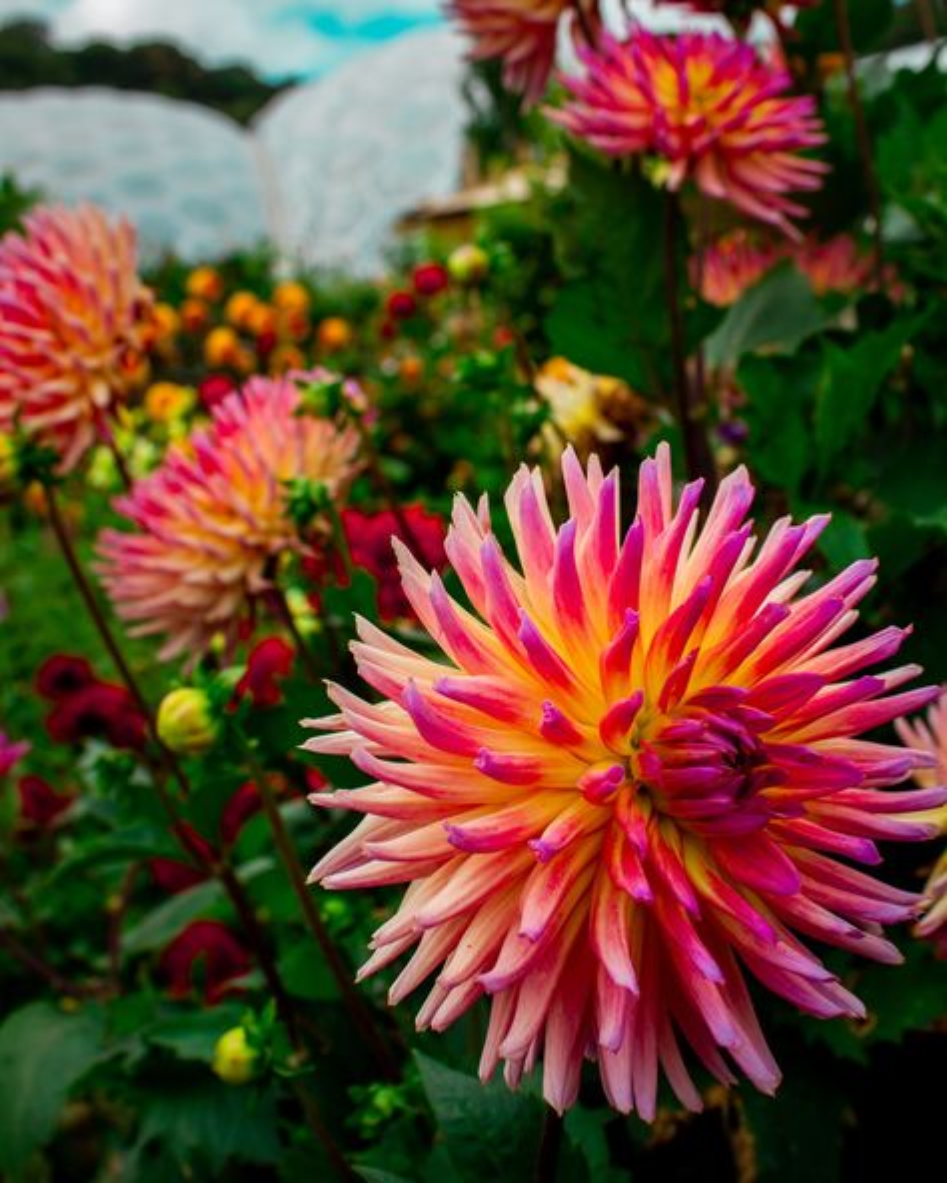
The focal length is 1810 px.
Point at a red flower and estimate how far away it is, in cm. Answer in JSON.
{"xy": [382, 550], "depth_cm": 120.1}
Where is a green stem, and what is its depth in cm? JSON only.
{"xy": [316, 918], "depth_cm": 95.2}
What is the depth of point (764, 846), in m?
0.73
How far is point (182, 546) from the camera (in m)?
1.11
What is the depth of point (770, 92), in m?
1.10
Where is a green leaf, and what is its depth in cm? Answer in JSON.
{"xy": [612, 276], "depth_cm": 115.4}
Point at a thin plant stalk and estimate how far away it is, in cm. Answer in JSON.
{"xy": [192, 858], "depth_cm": 107.5}
